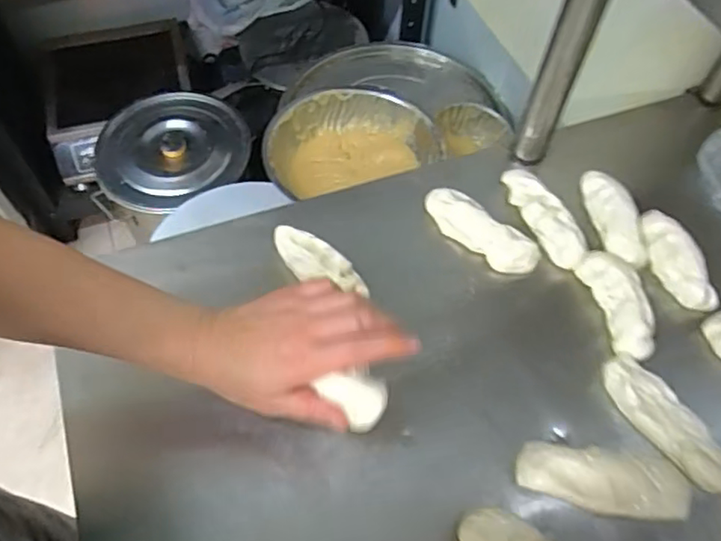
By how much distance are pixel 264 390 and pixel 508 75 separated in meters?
1.177

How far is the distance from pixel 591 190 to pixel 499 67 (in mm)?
848

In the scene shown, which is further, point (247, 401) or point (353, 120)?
point (353, 120)

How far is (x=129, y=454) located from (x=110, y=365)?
9.1cm

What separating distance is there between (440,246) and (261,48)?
1094 mm

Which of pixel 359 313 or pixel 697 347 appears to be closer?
pixel 359 313

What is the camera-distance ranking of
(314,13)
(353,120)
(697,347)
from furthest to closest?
1. (314,13)
2. (353,120)
3. (697,347)

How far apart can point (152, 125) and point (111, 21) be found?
69.4 centimetres

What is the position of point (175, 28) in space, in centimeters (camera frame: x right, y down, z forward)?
(-52.7, -68.9, 167.6)

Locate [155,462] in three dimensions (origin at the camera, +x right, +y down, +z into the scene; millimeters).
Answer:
(-203, 190, 582)

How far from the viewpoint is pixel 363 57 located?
52.10 inches

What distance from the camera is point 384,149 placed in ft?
3.748

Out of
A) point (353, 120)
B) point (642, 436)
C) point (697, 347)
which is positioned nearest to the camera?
point (642, 436)

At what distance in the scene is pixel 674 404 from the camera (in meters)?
0.494

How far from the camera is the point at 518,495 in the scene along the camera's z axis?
466 mm

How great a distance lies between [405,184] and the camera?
0.621 m

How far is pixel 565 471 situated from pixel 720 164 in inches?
15.68

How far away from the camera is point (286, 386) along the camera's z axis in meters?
0.397

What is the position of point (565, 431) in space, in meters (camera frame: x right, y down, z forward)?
(0.173, 0.136, 0.498)

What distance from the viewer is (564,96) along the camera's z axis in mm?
582

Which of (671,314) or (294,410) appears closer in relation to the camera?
(294,410)

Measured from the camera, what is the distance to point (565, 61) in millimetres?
550

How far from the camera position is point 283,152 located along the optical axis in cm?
112.2
